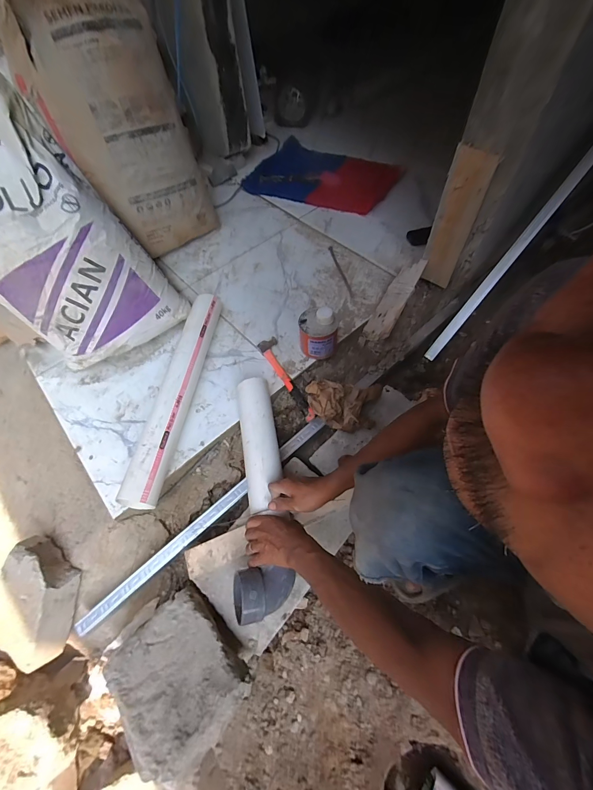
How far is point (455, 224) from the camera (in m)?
0.79
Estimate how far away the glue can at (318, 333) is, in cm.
81.4
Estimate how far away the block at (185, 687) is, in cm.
53.9
